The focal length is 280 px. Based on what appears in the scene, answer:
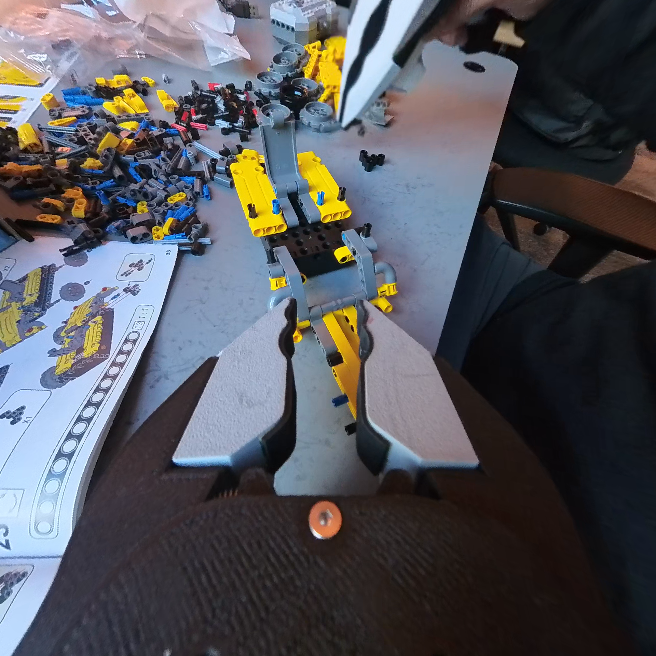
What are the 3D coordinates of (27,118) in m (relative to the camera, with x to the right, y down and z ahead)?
(-0.279, -0.195, 0.256)

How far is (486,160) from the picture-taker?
30.4cm

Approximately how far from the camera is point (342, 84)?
9.44 inches

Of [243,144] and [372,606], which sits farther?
[243,144]

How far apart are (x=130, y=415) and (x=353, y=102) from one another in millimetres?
292

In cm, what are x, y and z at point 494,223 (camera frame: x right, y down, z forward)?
(75.6, -47.3, 125.1)

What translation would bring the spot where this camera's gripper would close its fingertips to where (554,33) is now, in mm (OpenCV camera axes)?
(198, -243, 89)

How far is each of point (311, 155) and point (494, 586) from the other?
25.5 centimetres

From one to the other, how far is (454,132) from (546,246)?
1.28 m

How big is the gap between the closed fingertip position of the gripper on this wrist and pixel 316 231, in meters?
0.07

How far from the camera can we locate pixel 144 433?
6.9 centimetres

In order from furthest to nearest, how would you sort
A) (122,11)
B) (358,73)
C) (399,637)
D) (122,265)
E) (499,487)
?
(122,11) > (358,73) > (122,265) > (499,487) > (399,637)

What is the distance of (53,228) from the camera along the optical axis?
0.666 ft

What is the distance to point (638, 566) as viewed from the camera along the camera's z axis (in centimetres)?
12.3

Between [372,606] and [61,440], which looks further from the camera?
[61,440]

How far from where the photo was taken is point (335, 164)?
274mm

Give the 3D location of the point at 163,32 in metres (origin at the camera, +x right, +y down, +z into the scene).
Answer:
(-0.185, -0.332, 0.309)

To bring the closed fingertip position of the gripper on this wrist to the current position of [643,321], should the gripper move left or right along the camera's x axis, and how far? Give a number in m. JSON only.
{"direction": "right", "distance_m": 0.193}

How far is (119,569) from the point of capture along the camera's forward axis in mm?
44

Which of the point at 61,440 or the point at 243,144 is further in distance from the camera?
the point at 243,144

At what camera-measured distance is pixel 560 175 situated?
35.3 cm

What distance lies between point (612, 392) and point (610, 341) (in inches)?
1.50

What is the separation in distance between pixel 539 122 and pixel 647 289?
87.5cm

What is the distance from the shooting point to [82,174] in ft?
0.74

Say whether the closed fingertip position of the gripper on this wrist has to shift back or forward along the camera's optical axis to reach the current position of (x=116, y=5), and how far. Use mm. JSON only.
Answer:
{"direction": "forward", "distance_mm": 156}

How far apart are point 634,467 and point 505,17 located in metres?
0.35

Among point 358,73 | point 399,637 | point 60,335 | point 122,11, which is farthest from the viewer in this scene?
point 122,11
